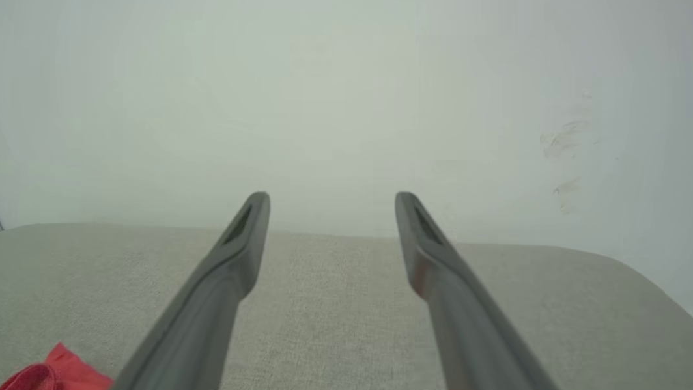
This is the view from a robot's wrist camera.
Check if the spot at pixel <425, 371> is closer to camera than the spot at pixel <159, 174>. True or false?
true
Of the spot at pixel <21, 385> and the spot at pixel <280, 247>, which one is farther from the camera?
the spot at pixel <280, 247>
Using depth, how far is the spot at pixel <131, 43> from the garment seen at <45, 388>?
65.9 cm
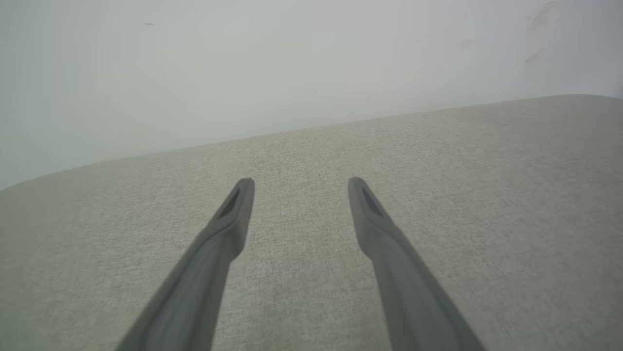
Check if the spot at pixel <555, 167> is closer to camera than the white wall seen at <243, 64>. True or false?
true
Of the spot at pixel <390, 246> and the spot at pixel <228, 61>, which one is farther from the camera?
the spot at pixel <228, 61>
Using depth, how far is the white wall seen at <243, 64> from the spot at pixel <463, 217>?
45.7 cm
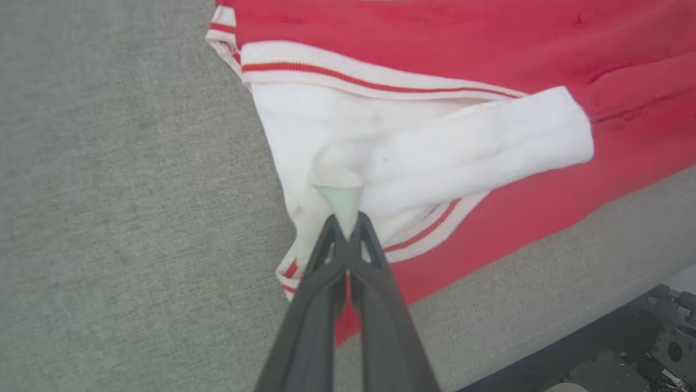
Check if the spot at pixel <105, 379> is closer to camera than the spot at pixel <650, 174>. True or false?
true
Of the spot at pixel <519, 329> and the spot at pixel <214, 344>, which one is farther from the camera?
the spot at pixel <519, 329>
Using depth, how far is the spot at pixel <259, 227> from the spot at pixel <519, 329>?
16.3 cm
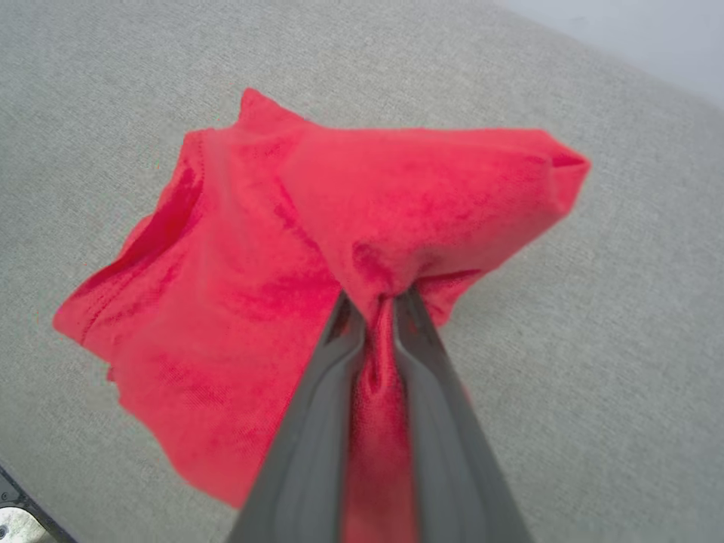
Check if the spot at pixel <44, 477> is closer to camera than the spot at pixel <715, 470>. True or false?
false
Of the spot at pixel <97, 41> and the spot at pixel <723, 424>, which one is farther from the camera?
the spot at pixel <97, 41>
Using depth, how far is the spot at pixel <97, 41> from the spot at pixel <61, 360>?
25.3 cm
